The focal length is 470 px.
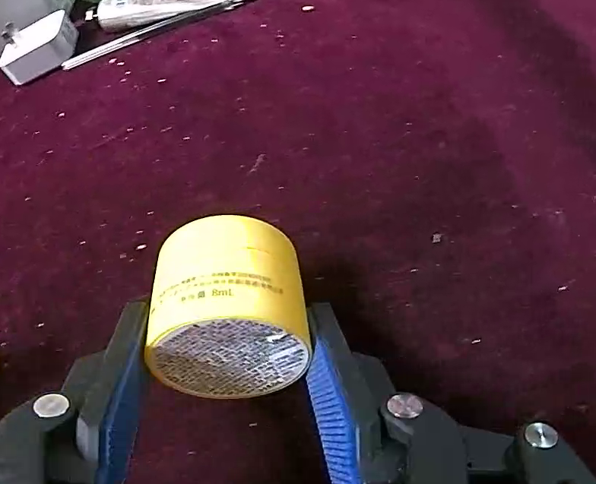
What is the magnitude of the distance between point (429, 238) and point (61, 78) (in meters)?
0.240

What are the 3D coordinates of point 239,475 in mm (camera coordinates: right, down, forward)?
(-14, 64, 116)

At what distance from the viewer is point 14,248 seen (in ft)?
0.599

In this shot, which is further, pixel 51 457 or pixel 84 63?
pixel 84 63

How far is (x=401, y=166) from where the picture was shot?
6.12 inches

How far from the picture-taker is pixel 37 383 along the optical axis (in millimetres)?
144

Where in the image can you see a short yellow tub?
(226, 302)

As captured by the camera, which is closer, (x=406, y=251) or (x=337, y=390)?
(x=337, y=390)

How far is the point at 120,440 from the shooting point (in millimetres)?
80

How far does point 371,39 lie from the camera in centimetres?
19.4

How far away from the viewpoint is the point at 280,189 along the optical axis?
6.45 inches

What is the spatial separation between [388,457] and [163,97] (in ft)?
0.623

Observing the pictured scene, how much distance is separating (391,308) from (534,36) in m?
0.130

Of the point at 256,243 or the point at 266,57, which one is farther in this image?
the point at 266,57

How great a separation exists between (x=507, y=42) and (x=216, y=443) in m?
0.184

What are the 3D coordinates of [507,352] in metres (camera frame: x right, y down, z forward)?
(0.057, 0.030, 0.115)

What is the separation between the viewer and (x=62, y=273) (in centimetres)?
16.9

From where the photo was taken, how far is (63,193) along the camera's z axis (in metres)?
0.193
